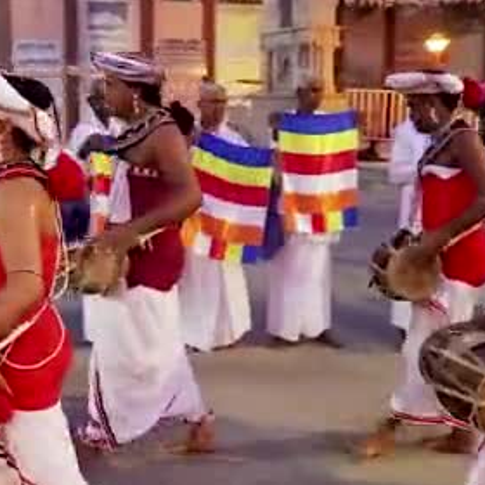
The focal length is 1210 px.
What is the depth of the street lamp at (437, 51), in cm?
1024.6
